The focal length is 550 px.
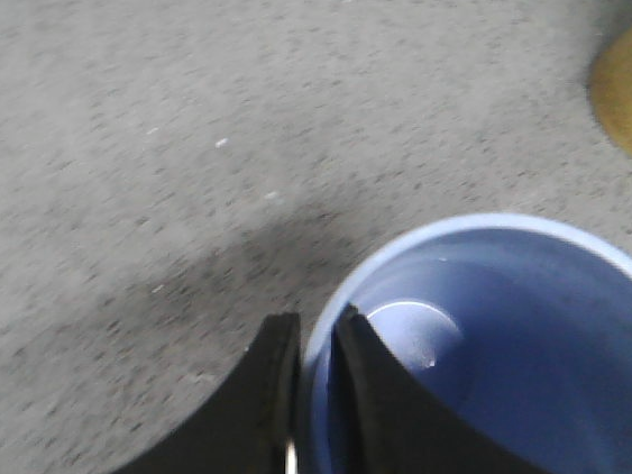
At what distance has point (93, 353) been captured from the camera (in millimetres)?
238

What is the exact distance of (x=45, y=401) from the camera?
0.231 metres

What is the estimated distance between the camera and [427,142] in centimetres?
28.1

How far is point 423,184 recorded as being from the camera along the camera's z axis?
275mm

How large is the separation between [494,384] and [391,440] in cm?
11.8

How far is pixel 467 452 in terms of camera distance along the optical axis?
7.0 cm

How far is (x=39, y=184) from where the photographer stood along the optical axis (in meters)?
0.251

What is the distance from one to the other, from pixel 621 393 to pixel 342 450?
0.251ft

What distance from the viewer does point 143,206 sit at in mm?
255

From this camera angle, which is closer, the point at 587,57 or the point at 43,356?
the point at 43,356

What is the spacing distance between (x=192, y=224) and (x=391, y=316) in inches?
4.26

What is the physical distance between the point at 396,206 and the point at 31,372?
7.01 inches

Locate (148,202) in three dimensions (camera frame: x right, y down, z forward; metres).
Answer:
(-0.078, -0.016, 0.256)

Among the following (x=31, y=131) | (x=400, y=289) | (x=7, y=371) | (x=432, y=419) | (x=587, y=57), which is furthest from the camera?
(x=587, y=57)

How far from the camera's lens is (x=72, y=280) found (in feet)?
0.799

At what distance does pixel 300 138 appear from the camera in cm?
27.3

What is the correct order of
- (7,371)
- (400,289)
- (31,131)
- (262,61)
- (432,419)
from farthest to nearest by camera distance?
(262,61) → (31,131) → (7,371) → (400,289) → (432,419)

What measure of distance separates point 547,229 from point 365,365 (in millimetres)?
55

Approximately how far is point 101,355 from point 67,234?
0.185 ft

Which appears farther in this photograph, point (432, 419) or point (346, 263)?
point (346, 263)

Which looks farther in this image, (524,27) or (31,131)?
(524,27)

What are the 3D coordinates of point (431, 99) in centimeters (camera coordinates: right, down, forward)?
(6.0, -7.2, 28.7)

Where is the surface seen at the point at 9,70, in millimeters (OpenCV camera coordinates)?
(-145, -79, 261)
